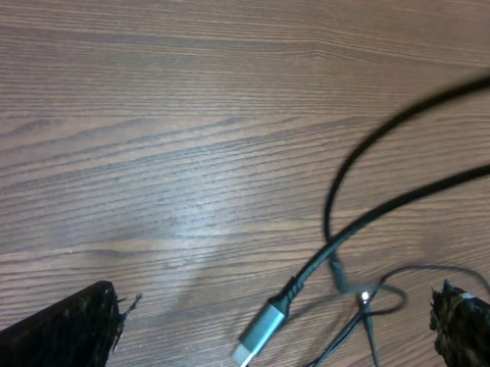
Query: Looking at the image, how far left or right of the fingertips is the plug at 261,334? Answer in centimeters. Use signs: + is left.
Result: 2.0
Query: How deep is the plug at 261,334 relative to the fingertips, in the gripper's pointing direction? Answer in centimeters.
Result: 16.5
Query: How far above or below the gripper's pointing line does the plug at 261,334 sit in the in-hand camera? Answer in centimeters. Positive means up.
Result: -21.5
